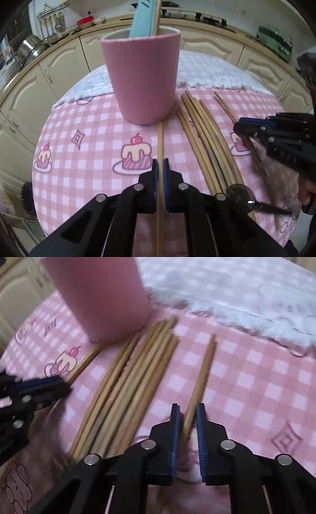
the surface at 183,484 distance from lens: 11.1 cm
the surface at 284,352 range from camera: 13.1 cm
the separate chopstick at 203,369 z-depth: 14.1 cm
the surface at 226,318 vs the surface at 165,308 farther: the surface at 165,308
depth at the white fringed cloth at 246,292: 16.8 cm
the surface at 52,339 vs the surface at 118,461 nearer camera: the surface at 118,461
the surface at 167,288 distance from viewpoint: 19.8 cm
